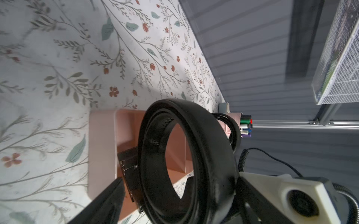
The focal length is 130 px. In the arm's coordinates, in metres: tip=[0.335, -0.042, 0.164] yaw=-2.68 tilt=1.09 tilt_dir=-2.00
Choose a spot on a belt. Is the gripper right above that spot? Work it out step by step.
Belt: at (213, 155)
Spot straight below the gripper: (114, 164)
Error right in the picture ~ 0.004 m
Error up in the picture ~ 0.021 m
Picture right, in the arm's axes = (cos(yaw), sin(yaw)) = (cos(-2.68), sin(-2.68)) = (-0.895, -0.445)
Picture up, in the arm's axes = (-sin(yaw), cos(yaw)) = (0.445, -0.895)
Move = error right * picture right + error up * picture up = 0.004 * (-0.895, -0.445) + 0.021 * (0.445, -0.895) = (0.006, -0.021) m
Goal = tip + move = (0.335, -0.042) + (0.006, -0.021) = (0.341, -0.063) m
Distance to move = sqrt(0.006**2 + (-0.021)**2) = 0.022 m
Lined up (within 0.02 m)? 0.022 >= 0.02, so no
